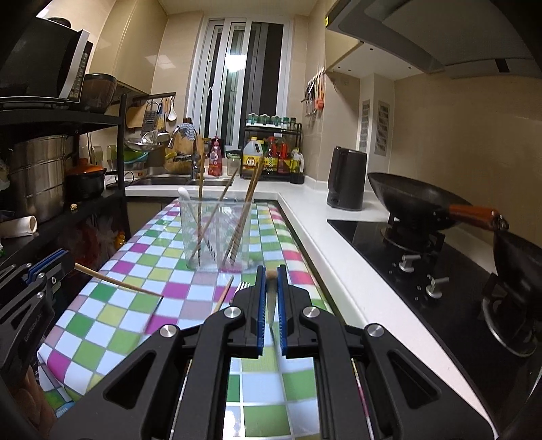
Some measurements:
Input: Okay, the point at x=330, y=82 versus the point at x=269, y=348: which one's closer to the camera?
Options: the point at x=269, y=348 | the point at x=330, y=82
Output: the point at x=269, y=348
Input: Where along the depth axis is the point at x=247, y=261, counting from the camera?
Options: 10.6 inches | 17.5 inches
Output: 17.5 inches
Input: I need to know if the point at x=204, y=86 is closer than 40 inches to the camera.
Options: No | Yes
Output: No
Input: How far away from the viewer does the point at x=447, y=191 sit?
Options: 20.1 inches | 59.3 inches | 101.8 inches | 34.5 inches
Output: 20.1 inches
